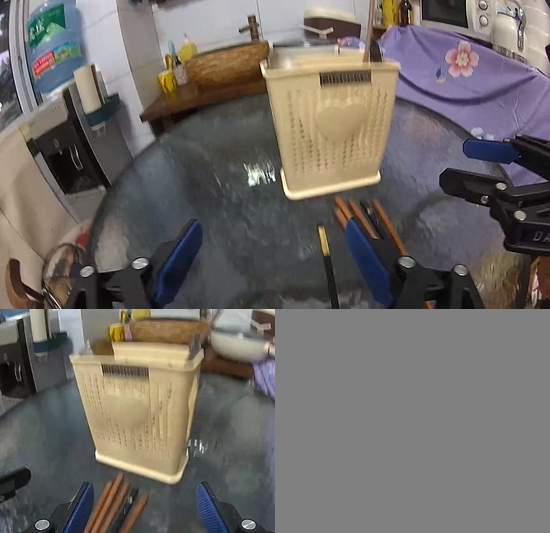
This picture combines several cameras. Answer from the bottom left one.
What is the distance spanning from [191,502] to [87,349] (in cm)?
22.1

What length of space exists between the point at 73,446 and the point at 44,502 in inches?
4.72

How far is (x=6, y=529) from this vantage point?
0.614ft

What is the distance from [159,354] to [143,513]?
0.192 meters

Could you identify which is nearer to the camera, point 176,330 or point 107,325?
point 176,330

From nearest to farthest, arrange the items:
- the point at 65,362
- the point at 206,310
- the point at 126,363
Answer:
the point at 126,363, the point at 206,310, the point at 65,362

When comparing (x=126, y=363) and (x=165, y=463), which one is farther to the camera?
(x=165, y=463)

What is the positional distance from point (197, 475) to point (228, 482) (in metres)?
0.046

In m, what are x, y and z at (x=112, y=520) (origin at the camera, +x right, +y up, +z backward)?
(-0.029, -0.111, -0.203)

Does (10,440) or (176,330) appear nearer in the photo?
(10,440)

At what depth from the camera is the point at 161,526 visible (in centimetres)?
20.0

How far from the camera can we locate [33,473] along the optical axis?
27.5cm

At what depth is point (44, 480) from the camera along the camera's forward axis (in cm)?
26.2

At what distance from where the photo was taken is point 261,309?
700mm

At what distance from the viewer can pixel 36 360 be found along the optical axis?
855 mm

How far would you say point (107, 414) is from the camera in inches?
9.30

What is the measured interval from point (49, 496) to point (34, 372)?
80.7 centimetres

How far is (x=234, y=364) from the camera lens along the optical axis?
2.289ft

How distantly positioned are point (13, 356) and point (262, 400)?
102.4 cm

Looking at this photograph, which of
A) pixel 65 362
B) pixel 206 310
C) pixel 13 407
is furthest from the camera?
pixel 65 362

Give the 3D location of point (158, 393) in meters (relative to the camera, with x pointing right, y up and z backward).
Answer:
(0.020, 0.026, -0.188)

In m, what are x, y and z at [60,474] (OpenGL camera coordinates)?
(-0.114, -0.078, -0.273)

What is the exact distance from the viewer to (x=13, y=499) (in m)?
0.229
